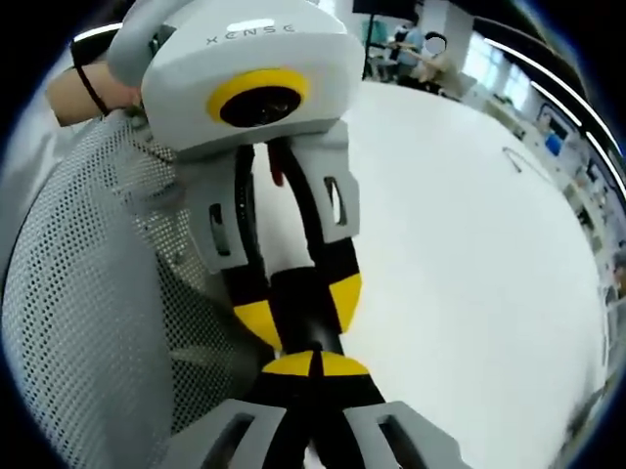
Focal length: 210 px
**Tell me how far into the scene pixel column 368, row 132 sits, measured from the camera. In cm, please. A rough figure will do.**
29cm.

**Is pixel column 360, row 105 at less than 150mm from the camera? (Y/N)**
N.

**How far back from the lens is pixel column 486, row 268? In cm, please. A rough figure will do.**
17cm.

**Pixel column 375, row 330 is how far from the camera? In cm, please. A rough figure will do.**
14cm.

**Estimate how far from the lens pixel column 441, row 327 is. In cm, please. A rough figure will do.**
14cm.

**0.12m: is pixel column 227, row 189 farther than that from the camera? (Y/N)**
N.

